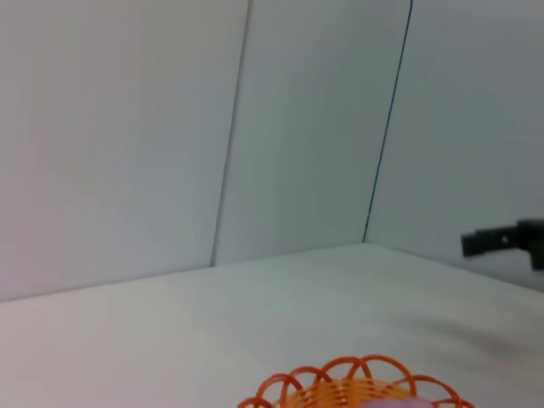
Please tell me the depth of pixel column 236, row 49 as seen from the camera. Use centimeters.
61.2
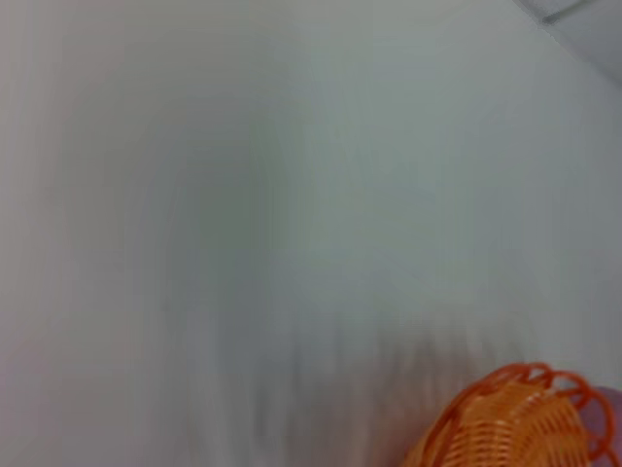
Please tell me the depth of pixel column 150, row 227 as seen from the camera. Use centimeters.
21.4
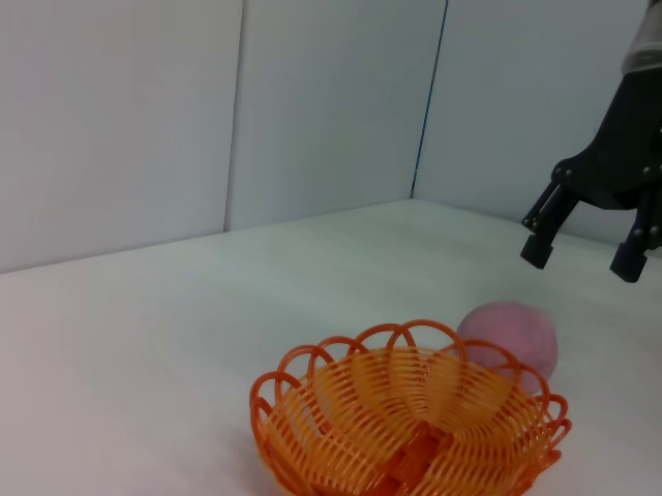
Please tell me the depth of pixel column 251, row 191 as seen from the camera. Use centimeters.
68.0
